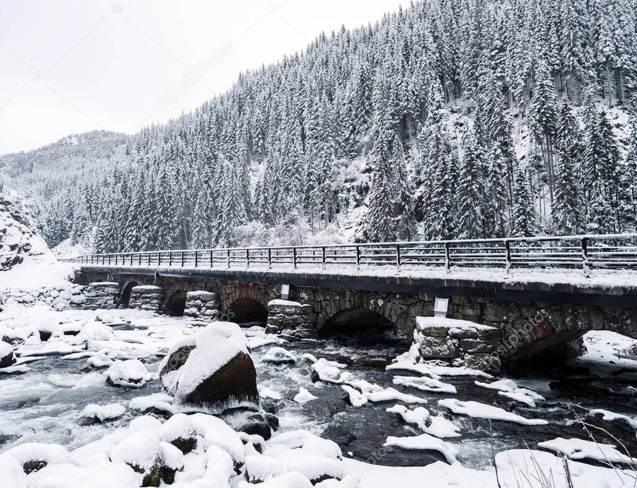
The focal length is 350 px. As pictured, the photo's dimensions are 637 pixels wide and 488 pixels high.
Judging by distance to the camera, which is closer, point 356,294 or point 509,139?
point 356,294

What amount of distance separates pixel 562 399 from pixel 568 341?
4368 mm

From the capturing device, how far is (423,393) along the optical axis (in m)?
8.99

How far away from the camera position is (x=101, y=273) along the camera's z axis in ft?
124

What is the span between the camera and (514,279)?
371 inches

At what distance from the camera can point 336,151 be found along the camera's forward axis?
201ft

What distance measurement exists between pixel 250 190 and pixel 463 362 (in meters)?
64.6

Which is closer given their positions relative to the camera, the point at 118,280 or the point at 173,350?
the point at 173,350

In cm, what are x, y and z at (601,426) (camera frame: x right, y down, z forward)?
(597, 385, 742)

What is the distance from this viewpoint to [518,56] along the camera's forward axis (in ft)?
186

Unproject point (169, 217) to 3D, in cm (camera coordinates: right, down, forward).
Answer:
(-2422, -435, 5716)

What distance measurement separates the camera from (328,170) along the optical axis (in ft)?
177

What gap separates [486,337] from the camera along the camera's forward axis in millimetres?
9938

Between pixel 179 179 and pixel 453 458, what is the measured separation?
233 ft

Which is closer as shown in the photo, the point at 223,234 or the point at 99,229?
the point at 223,234

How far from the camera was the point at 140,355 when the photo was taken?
13469 mm

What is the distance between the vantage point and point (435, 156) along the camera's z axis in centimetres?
4022

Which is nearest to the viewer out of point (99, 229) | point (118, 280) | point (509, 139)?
point (118, 280)

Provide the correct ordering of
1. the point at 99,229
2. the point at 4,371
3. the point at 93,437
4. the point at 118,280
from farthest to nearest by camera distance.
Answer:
the point at 99,229, the point at 118,280, the point at 4,371, the point at 93,437

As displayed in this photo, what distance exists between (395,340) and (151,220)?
51.0 m

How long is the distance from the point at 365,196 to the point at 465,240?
46.4 m

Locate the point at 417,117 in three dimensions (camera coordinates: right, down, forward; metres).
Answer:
(15.90, -20.24, 56.34)

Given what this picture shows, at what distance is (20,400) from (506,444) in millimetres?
11573
